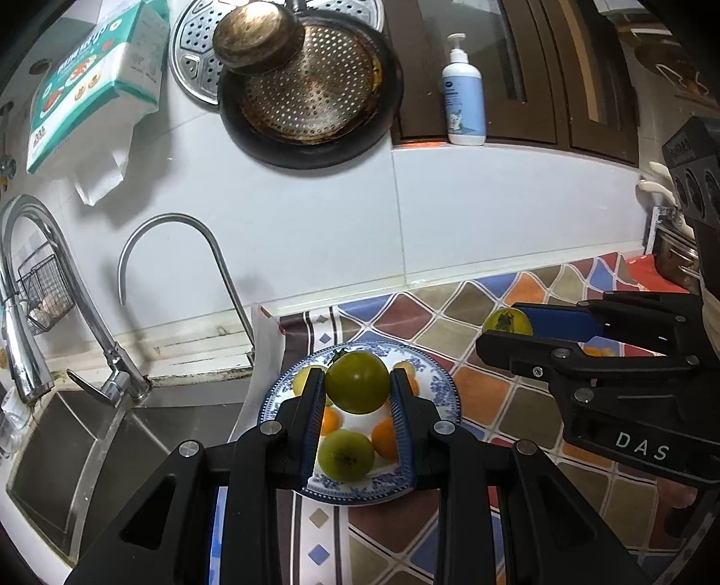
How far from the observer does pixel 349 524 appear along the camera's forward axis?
17.9 centimetres

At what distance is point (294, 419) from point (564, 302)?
0.48m

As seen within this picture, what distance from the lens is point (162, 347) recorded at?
0.41 metres

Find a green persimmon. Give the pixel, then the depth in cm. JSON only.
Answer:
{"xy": [357, 382], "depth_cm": 11.1}

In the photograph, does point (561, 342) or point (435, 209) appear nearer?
point (561, 342)

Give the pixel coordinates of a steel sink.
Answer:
(59, 455)

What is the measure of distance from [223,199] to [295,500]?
36.3 centimetres

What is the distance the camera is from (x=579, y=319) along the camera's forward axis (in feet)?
0.35

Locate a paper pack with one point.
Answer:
[94, 76]

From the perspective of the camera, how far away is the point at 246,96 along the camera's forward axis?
224mm

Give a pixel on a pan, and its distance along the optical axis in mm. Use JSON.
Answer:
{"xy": [311, 85], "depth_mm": 227}

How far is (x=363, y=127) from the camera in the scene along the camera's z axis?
267 millimetres

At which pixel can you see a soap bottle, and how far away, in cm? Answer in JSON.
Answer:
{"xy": [463, 96], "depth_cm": 28.4}

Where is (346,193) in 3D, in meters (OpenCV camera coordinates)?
(-0.013, -0.146, 0.341)

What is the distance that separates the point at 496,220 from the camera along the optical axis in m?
0.38

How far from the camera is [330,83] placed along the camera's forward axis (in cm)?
22.7

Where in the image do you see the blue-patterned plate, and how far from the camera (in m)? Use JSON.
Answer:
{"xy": [443, 389], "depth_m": 0.278}

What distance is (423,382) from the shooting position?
11.64 inches

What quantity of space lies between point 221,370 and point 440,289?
1.164 feet

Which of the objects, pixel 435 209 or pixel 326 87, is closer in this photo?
pixel 326 87

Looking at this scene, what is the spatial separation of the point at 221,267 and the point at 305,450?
0.835 feet

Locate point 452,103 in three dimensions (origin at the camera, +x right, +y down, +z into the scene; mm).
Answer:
(136, -288, 300)
